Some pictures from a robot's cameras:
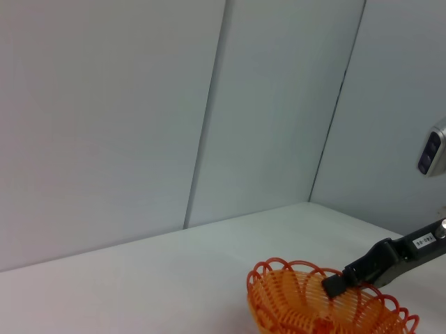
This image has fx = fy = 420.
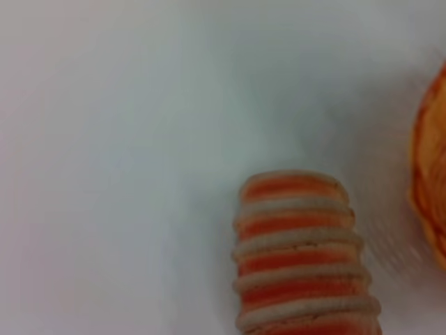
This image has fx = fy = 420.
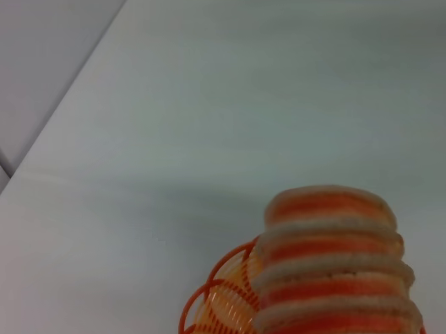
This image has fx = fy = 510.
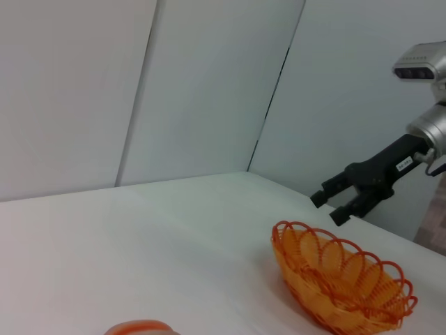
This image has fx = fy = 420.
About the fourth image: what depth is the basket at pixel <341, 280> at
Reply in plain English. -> 49 centimeters from the camera.
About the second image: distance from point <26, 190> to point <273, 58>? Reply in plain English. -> Just about 18 centimeters.
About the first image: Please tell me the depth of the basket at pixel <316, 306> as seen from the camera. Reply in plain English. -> The basket at pixel <316, 306> sits about 39 centimeters away.
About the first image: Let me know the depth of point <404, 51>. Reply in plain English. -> 83 centimeters or so.
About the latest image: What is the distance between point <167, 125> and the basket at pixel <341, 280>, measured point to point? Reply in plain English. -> My estimate is 34 centimeters.
